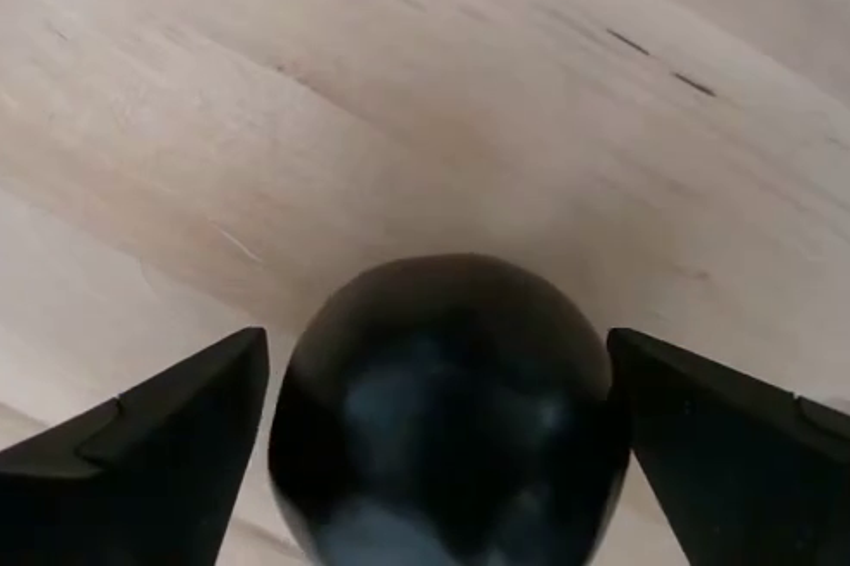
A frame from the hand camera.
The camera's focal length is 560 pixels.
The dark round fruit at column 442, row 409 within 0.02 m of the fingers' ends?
No.
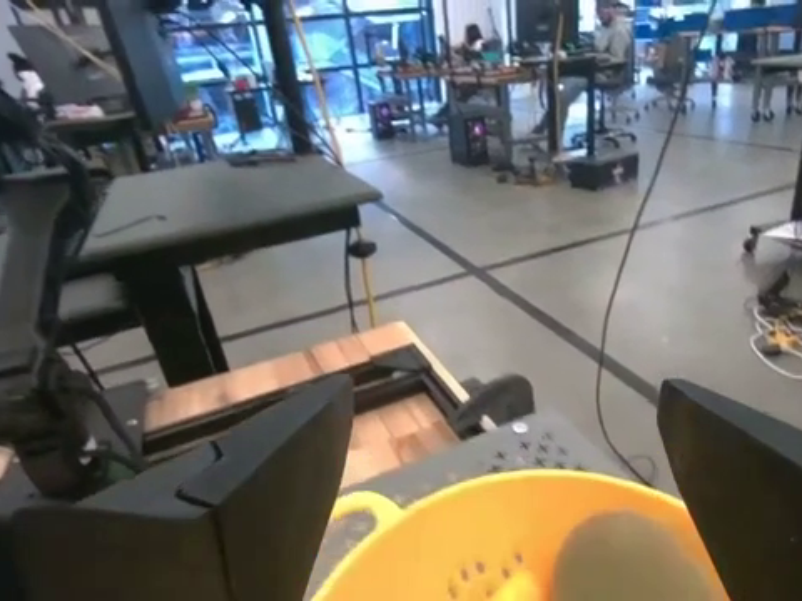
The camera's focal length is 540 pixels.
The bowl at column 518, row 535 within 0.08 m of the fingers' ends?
No.
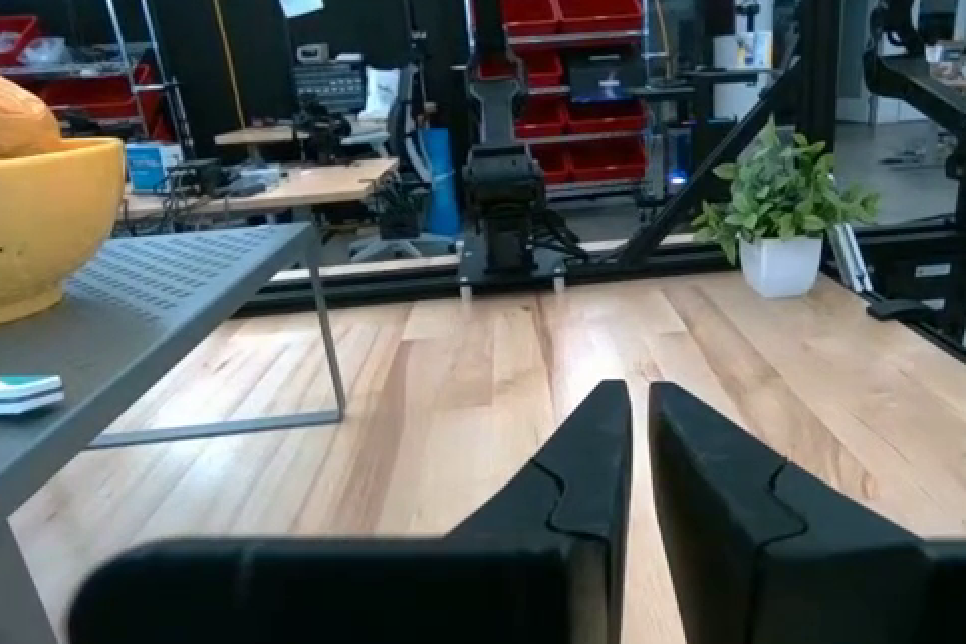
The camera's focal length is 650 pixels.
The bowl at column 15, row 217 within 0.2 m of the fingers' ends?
No.
